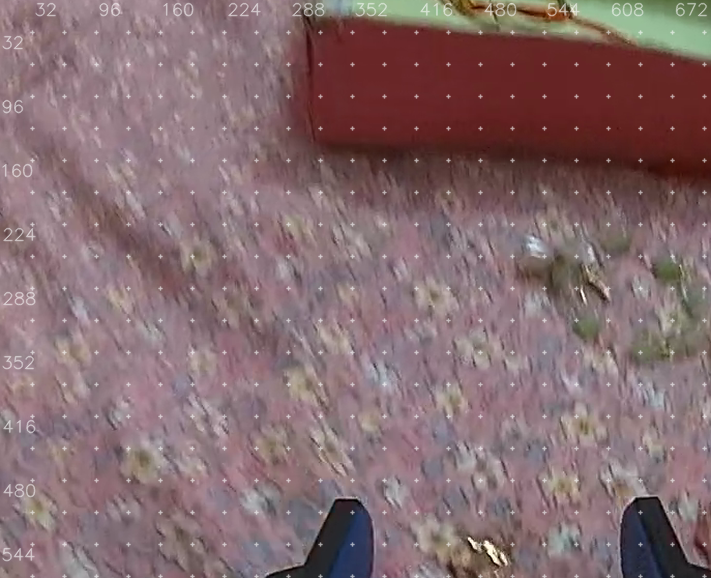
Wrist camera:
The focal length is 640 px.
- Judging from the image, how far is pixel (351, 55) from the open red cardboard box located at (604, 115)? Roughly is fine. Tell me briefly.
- About 8 cm.
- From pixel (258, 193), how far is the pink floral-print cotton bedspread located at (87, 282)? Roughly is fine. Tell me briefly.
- Close to 6 cm.
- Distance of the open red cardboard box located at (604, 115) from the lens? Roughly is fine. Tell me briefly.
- Roughly 18 cm from the viewpoint.
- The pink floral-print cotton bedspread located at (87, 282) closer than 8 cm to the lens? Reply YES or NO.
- NO
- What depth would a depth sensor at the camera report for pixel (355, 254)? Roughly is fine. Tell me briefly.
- Around 18 cm.
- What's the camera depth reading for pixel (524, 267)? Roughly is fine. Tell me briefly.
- Approximately 17 cm.
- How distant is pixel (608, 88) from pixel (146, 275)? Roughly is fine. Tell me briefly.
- Looks like 14 cm.
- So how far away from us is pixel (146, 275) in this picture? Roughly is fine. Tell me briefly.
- Approximately 17 cm.
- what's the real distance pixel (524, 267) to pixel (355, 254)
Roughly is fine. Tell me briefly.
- About 5 cm, straight-line.
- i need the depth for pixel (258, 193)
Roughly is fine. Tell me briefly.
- I'd estimate 19 cm.
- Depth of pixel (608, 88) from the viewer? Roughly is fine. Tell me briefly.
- Around 17 cm.
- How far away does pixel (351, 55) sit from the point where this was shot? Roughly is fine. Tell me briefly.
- Pixel (351, 55) sits about 17 cm away.
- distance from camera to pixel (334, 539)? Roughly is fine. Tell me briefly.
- Estimated at 11 cm.
